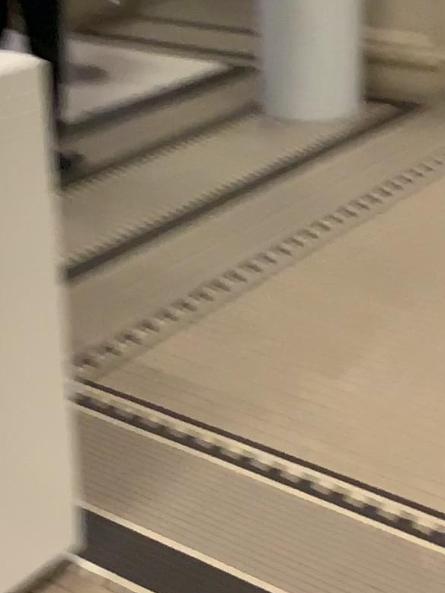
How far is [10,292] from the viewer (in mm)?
2126

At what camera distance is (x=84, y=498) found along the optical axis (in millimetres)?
2639

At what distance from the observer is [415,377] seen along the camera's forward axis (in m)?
3.03

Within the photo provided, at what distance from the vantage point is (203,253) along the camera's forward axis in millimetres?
3806

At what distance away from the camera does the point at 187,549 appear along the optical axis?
2445 mm

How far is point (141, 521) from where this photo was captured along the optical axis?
2.55 metres

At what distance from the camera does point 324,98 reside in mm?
4826

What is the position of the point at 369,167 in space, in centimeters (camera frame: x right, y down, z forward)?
(55, -48, 449)

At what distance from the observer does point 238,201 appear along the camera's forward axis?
4207 mm

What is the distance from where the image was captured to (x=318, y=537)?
8.09 feet
